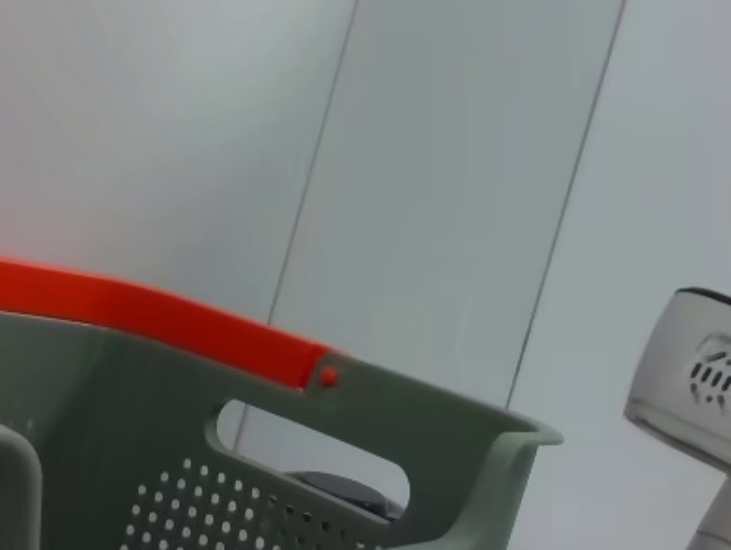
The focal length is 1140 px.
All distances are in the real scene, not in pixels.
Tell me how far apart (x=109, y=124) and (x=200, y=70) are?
0.066m

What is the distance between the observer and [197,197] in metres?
0.620

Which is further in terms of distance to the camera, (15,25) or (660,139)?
(660,139)

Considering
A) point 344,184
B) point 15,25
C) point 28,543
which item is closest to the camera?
point 28,543

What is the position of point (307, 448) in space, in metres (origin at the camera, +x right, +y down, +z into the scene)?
(-0.039, 0.118, 0.772)

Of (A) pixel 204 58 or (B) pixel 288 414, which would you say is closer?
(B) pixel 288 414

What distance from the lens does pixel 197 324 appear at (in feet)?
1.784

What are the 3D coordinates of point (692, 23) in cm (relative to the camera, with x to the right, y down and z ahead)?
(26.4, -20.4, 94.7)

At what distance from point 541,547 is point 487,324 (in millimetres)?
209

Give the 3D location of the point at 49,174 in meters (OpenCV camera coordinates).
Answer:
(-0.150, -0.048, 0.534)

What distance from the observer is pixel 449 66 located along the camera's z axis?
78.8cm

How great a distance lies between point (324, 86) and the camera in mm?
684

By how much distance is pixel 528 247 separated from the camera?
0.958 m

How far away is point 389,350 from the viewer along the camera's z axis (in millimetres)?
824

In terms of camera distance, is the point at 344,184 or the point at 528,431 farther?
the point at 344,184

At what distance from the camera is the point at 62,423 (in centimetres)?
53.3

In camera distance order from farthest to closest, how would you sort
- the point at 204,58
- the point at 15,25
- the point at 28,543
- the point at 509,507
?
the point at 204,58, the point at 15,25, the point at 509,507, the point at 28,543

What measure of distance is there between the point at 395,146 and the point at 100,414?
30.5 cm

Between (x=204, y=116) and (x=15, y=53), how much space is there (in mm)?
128

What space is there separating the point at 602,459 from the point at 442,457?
54.0cm

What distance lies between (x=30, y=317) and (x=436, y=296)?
402 mm

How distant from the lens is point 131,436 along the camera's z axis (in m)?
0.541

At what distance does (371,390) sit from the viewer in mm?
492
